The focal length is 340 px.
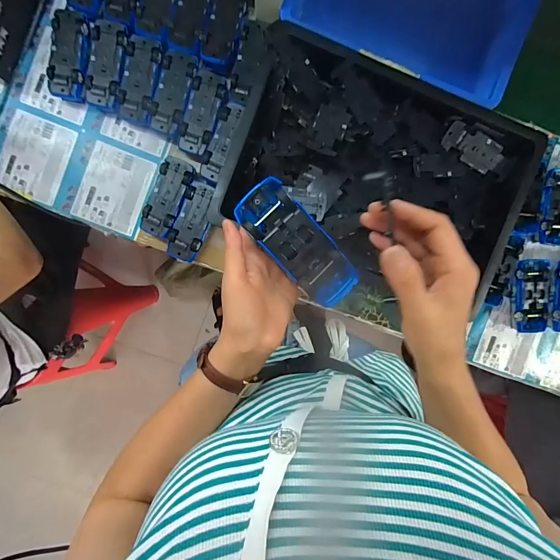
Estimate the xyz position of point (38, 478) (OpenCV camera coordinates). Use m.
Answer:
(-1.015, 0.834, 1.419)

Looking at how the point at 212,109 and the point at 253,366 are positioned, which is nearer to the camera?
the point at 253,366

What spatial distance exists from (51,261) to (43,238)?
0.180 feet

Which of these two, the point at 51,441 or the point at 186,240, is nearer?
the point at 186,240

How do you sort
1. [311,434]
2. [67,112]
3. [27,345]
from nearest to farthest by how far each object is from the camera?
[311,434]
[67,112]
[27,345]

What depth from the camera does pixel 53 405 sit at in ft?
4.69

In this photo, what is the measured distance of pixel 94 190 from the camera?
23.23 inches

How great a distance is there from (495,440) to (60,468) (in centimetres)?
178.0

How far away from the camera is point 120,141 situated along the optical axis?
58.9 cm

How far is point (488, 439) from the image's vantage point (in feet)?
1.03

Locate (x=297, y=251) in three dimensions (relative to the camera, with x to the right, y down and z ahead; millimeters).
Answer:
(16, -26, 317)

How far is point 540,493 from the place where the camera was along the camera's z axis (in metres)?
0.74

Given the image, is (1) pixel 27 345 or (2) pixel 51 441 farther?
(2) pixel 51 441

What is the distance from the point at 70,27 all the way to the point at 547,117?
2.967 feet

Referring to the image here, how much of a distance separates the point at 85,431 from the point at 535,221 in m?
1.84

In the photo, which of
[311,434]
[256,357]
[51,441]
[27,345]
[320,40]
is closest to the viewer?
[311,434]

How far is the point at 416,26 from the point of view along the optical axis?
0.63 meters

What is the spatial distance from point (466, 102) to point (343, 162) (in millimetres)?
208

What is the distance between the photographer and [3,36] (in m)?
0.55

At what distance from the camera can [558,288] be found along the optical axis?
0.59 meters

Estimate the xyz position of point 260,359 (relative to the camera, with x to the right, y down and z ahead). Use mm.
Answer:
(-18, 72, 307)

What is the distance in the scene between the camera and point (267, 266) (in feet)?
1.06

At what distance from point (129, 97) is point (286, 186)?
296mm
